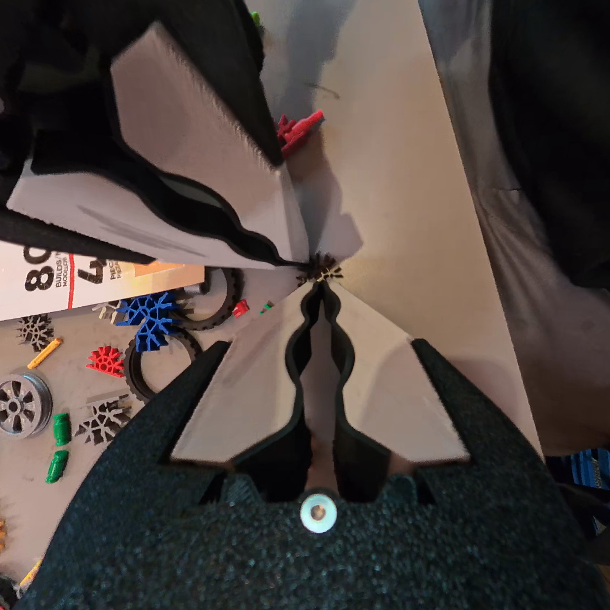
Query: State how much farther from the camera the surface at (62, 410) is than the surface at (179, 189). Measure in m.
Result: 0.069 m
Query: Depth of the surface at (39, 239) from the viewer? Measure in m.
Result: 0.098 m
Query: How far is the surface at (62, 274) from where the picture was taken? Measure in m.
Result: 0.184 m
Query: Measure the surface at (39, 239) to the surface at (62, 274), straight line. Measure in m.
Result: 0.104 m
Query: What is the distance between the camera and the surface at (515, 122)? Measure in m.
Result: 0.208 m
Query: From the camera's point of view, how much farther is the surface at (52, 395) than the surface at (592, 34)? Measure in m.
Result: 0.049 m
